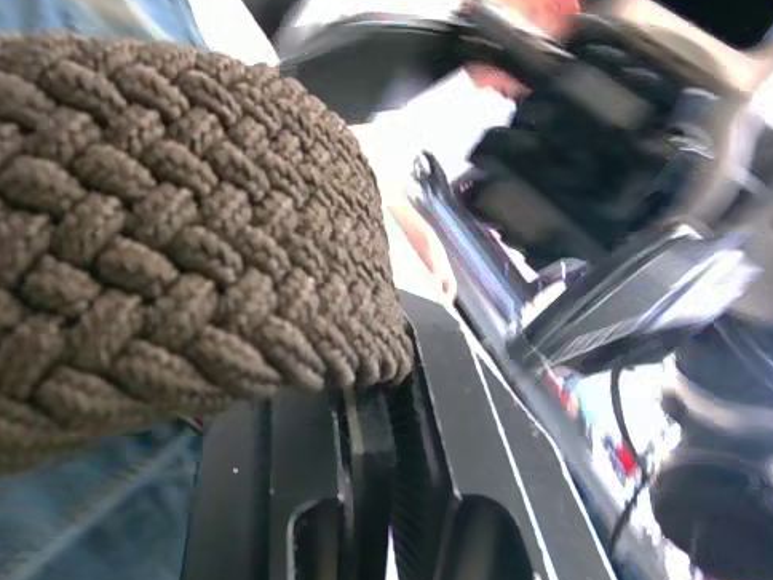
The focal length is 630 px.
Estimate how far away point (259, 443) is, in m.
0.065
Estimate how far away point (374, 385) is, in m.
0.069
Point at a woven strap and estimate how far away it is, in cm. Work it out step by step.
Position in the image: (26, 235)
Edge pixels: (18, 36), (101, 435)
Size in the image = sqrt((101 - 18)^2 + (435 - 36)^2) = 408 px
True size ≈ 3.8 cm
Depth = focal length * true size / size in the image = 630 * 3.8 / 408 = 5.9 cm
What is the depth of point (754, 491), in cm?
26.6
